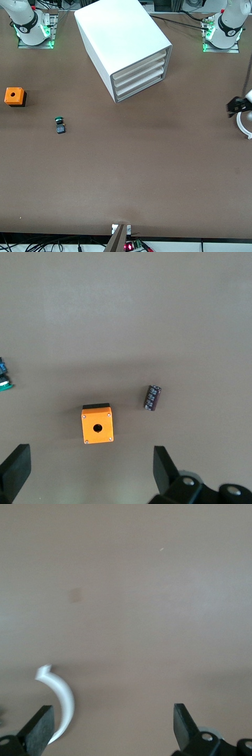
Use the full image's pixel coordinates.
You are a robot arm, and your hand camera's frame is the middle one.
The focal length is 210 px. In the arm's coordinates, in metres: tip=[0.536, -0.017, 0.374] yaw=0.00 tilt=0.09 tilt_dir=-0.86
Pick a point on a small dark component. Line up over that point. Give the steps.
Small dark component: pixel (152, 398)
Going straight down, the gripper lands at: (93, 370)
Offset right in the picture: about 0.148 m
Offset up in the picture: about -0.071 m
Picture right, in the arm's axes = (cos(yaw), sin(yaw)) = (cos(0.00), sin(0.00)) = (1.000, 0.000)
Picture up, in the arm's axes = (-sin(yaw), cos(yaw)) = (0.000, 1.000)
Move = offset right * picture right + offset up * picture up = 0.148 * (1.000, 0.000) + (-0.071) * (0.000, 1.000) = (0.148, -0.071) m
Target = tip + move = (0.536, -0.017) + (0.148, -0.071) = (0.684, -0.088) m
Distance to move = sqrt(0.148^2 + (-0.071)^2) = 0.164 m
Lined up before moving (within 0.02 m)? 0.164 >= 0.02, so no
